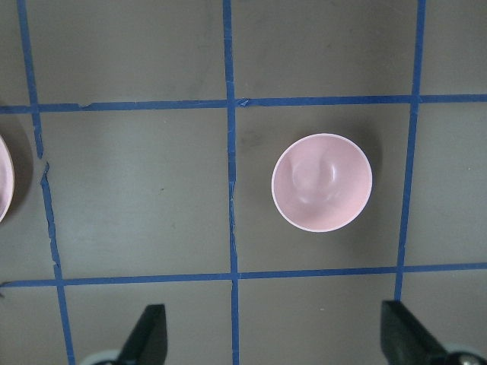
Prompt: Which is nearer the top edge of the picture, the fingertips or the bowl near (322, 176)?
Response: the bowl near (322, 176)

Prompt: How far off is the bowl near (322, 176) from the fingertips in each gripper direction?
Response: right: 8.6cm, up: 3.5cm, forward: 30.9cm

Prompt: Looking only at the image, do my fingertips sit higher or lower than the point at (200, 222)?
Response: lower

